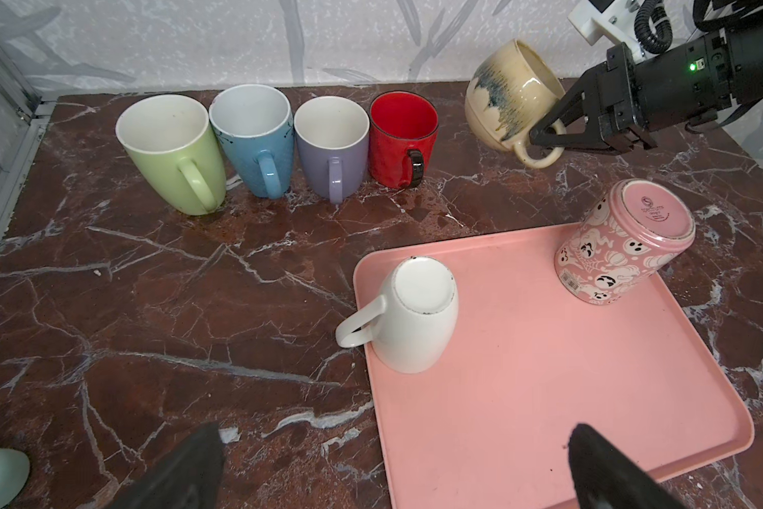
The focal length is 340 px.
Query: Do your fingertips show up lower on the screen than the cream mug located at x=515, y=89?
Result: yes
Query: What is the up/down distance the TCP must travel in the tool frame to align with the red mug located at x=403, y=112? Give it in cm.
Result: up: 3.4 cm
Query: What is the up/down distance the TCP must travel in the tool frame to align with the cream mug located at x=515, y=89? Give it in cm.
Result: up: 6.7 cm
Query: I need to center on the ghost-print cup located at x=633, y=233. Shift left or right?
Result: right
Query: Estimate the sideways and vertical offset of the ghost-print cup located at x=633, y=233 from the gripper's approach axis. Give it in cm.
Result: right: 22.3 cm, down: 4.6 cm
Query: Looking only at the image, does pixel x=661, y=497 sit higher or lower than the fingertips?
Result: lower
